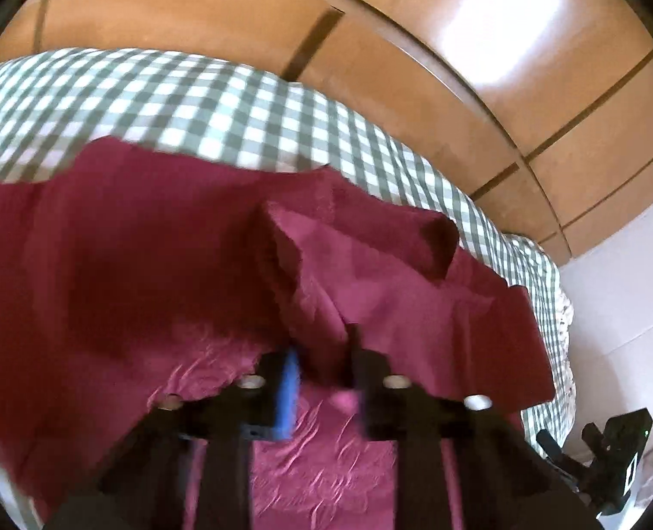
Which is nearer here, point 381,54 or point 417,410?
point 417,410

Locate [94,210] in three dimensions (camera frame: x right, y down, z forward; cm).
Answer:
(-14.0, -3.3, 11.1)

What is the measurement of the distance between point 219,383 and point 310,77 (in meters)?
0.327

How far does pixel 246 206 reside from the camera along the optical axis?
0.533 ft

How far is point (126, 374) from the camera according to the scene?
9.6 centimetres

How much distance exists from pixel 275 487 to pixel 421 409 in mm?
92

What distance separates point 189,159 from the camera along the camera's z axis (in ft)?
0.516

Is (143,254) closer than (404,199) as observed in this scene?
Yes

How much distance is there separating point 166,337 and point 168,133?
15.5 centimetres

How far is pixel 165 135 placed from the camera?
0.525ft

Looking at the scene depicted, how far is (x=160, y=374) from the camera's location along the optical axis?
0.341ft

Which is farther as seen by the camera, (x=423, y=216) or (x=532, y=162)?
(x=532, y=162)

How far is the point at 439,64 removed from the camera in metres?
0.235

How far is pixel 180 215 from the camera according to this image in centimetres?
14.2

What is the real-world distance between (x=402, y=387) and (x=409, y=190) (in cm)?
24.5

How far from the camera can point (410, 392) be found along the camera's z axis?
7.5 centimetres

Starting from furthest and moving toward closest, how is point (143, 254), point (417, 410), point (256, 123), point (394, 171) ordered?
point (394, 171) → point (256, 123) → point (143, 254) → point (417, 410)

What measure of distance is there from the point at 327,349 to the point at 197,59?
1.029 ft

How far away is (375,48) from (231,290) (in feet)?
0.991

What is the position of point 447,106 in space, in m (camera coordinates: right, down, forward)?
(0.171, -0.220, 0.291)

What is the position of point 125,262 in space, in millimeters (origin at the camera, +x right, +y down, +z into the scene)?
(-112, -1, 116)

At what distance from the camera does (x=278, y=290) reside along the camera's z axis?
13.7cm

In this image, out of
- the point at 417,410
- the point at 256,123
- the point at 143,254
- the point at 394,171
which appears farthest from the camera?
the point at 394,171
